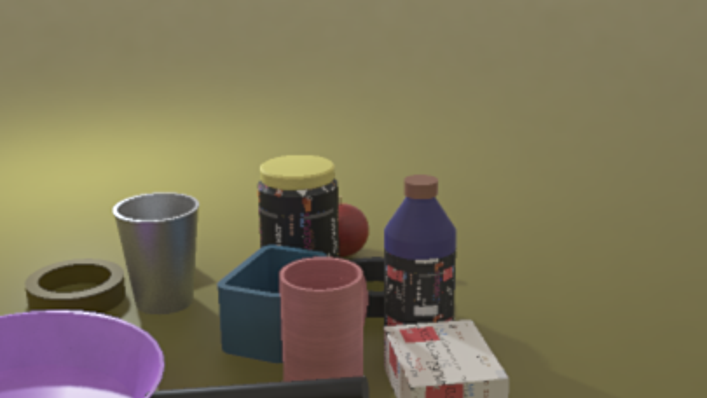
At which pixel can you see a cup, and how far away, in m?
[159,248], 0.916 m

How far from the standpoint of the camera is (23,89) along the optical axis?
1.93 m

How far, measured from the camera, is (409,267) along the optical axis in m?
0.84

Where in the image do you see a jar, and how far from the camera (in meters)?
(299,205), 0.951 meters

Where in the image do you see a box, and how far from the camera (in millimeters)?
[444, 376], 755 millimeters

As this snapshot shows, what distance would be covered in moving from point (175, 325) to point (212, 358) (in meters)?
0.08

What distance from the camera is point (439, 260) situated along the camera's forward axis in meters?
0.84

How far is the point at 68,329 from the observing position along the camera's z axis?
33.46 inches

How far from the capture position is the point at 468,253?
1.09m

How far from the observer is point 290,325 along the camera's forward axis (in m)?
0.77

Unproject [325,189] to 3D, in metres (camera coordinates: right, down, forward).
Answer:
(-0.028, -0.010, 0.962)

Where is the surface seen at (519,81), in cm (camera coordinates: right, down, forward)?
(32.8, -23.3, 192.0)

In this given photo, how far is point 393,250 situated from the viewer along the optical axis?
849 mm

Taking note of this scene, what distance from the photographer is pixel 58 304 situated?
0.93 metres

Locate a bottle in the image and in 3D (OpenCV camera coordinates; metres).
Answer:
(419,257), at (0.058, 0.051, 0.839)
